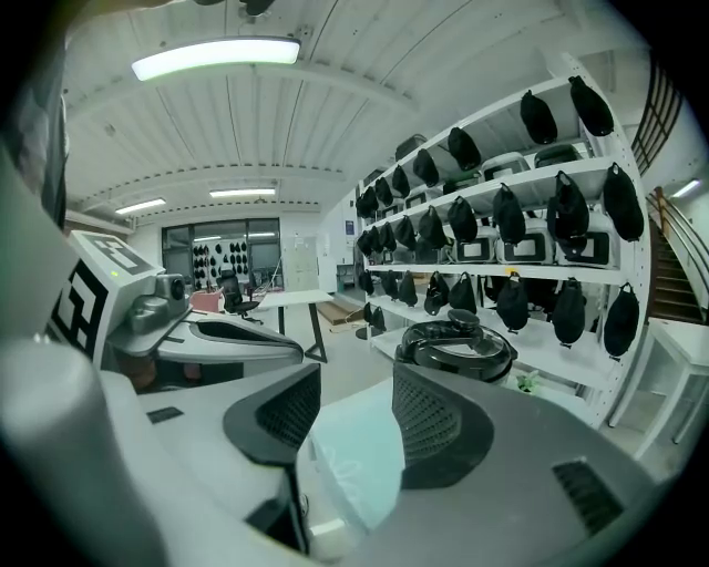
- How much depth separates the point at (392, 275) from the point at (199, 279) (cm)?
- 227 cm.
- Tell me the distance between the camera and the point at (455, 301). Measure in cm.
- 81 cm.
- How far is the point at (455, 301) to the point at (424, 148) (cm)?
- 101 cm.
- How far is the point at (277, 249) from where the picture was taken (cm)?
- 452 cm.
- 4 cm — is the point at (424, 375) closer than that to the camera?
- No.
